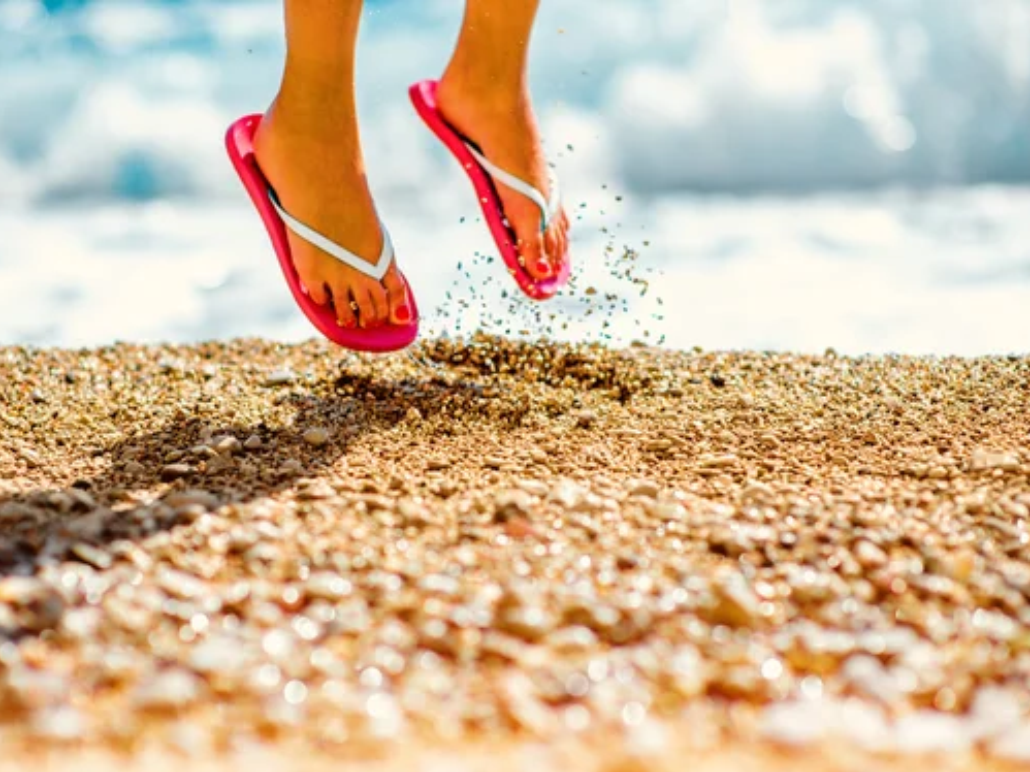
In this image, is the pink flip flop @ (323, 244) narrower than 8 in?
Yep.
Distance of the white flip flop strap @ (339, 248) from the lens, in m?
1.45 m.
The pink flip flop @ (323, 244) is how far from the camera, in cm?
145 cm.
